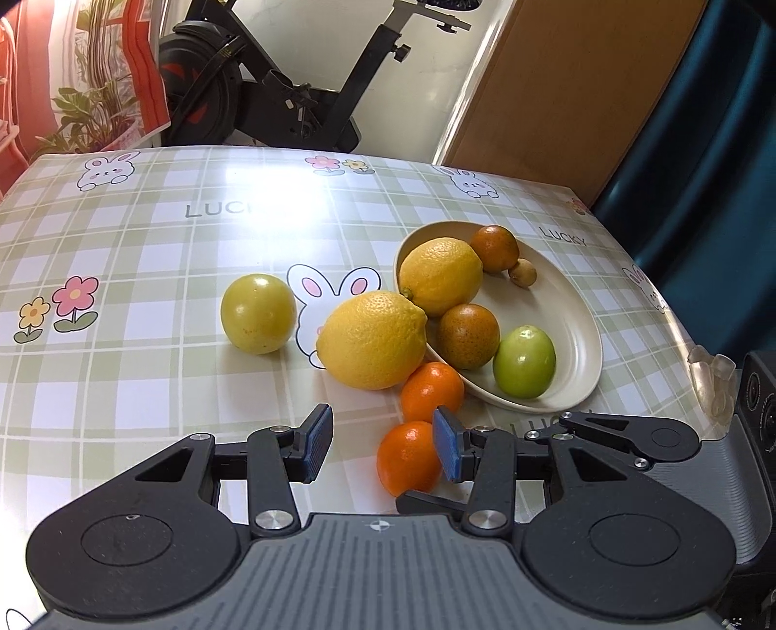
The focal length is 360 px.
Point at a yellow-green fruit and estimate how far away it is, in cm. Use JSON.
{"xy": [257, 305], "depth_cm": 18.9}
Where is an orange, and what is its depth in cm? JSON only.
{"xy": [435, 384], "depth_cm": 19.5}
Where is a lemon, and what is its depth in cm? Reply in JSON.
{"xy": [370, 344], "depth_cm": 18.5}
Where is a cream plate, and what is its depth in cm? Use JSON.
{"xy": [551, 305], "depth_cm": 32.0}
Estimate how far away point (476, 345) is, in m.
0.220
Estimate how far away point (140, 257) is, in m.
0.233
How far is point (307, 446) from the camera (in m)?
0.102
